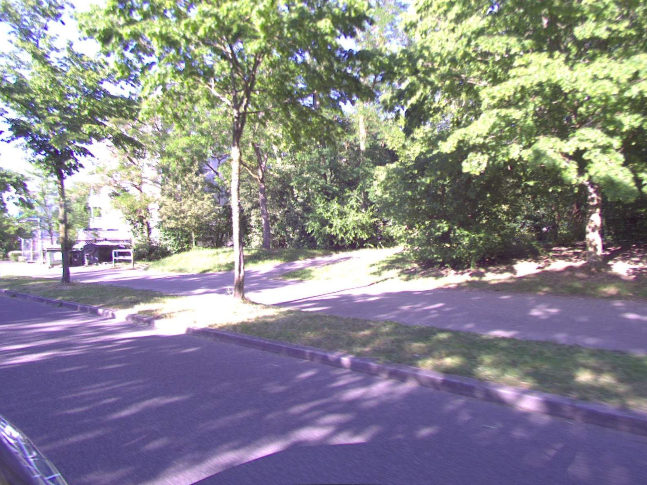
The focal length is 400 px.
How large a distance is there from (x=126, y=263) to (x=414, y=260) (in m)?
20.9

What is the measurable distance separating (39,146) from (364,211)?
15.9 meters

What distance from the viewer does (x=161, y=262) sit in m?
22.8

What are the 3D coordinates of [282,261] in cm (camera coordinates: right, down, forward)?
(-194, 90, 1955)

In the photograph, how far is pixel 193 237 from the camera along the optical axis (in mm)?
24417

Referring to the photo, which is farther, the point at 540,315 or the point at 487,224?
the point at 487,224

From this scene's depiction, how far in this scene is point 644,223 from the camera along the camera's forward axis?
15226mm

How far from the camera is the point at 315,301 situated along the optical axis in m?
9.79

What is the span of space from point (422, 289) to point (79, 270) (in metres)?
22.5

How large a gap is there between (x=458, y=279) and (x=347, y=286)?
10.9 feet

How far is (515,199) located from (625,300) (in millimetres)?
6599

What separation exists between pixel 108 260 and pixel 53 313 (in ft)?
60.7

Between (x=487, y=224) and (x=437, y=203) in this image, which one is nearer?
(x=437, y=203)

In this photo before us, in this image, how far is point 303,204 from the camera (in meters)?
23.7

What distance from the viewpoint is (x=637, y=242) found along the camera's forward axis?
51.0 feet

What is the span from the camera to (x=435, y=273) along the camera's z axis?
12896 millimetres

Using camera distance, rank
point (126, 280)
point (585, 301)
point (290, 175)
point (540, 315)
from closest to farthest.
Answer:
1. point (540, 315)
2. point (585, 301)
3. point (126, 280)
4. point (290, 175)

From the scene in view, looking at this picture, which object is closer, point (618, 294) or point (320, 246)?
point (618, 294)

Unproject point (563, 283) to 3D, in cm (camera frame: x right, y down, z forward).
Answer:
(588, 99, 965)

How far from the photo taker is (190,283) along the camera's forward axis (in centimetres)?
1527

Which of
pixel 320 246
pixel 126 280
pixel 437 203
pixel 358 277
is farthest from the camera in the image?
pixel 320 246

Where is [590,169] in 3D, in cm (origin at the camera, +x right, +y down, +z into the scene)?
(578, -153, 848)

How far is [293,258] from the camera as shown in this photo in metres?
20.3
